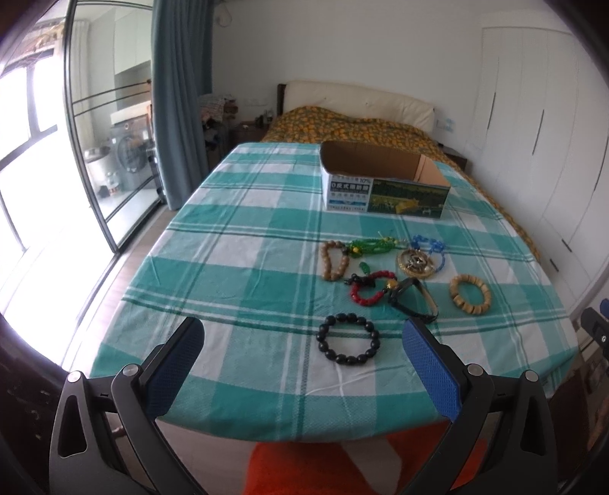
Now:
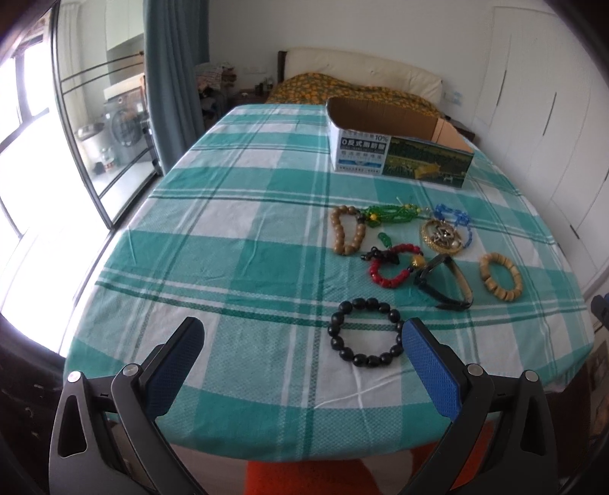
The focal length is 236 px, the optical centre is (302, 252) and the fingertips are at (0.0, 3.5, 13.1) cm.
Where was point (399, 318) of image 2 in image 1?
[373, 328]
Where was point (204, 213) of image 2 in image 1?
[217, 246]
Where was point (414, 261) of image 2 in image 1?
[388, 284]
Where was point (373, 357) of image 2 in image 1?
[351, 357]
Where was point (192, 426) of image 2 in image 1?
[208, 410]
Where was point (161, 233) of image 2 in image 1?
[181, 261]
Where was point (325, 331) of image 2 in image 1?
[314, 338]
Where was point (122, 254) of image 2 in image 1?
[146, 276]
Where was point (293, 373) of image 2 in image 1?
[289, 368]
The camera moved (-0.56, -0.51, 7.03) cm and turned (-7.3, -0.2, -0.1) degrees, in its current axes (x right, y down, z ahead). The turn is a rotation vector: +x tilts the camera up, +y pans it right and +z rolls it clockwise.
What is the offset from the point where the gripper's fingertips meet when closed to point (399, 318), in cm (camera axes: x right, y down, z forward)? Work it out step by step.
Match in image 1: (373, 328)
Lens distortion: too large to triangulate
Depth ≈ 20.7 cm
Right of the camera ≈ 9.4 cm
Down from the camera ≈ 6.4 cm
From the fingertips = (right, down, depth) - fingertips = (9.4, 6.4, 20.7) - (0.0, 3.5, 13.1) = (9.4, 2.9, 7.6) cm
Between the fingers? no
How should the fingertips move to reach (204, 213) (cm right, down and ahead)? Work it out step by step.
Match in image 1: (217, 246)
Lens distortion: too large to triangulate
Depth ≈ 30.4 cm
Right of the camera ≈ -13.5 cm
Down from the camera ≈ -5.4 cm
From the fingertips = (right, down, depth) - fingertips = (-13.5, -5.4, 30.4) - (0.0, 3.5, 13.1) = (-13.5, -8.9, 17.3) cm
Between the fingers? no
